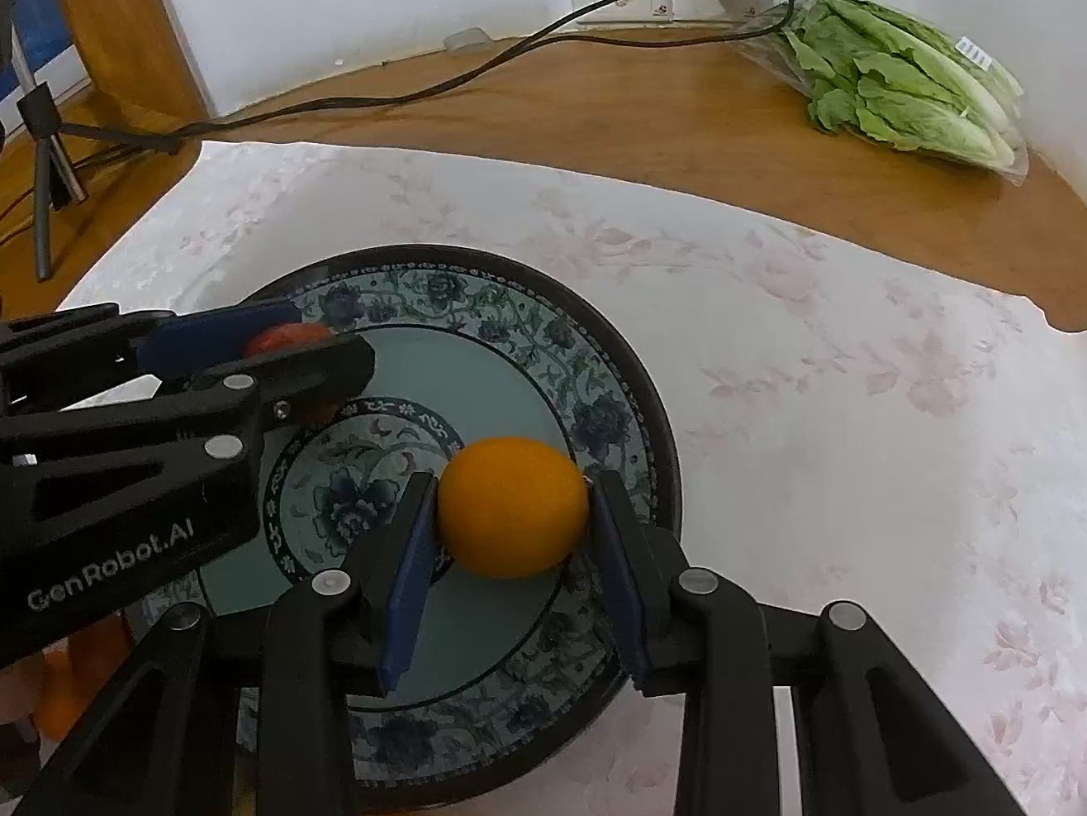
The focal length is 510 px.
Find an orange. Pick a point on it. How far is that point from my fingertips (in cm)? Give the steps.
Where the fingertips would meet: pixel (520, 497), depth ≈ 12.9 cm
Orange: pixel (514, 517), depth ≈ 10.2 cm
Ahead = object depth - fingertip depth = 10.2 - 12.9 = -2.7 cm
Right of the fingertips ≈ -0.1 cm
Down from the fingertips ≈ -0.3 cm
Straight-line distance = √(ahead² + right² + down²) = √((-2.7)² + (-0.1)² + (-0.3)²) = 2.7 cm
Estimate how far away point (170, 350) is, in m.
0.124
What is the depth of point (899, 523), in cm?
11.7
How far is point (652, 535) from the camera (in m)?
0.089
